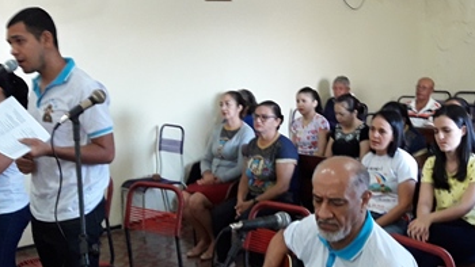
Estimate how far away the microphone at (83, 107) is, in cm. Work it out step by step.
Edges: (56, 122), (106, 93)
Physical size across the view ≈ 20.2 cm
Size in pixels = √((106 − 56)² + (122 − 93)²) = 58 px
Focal length ≈ 700 px
Distance = focal length × physical size ÷ size in pixels = 700 × 20.2 ÷ 58 = 243.8 cm
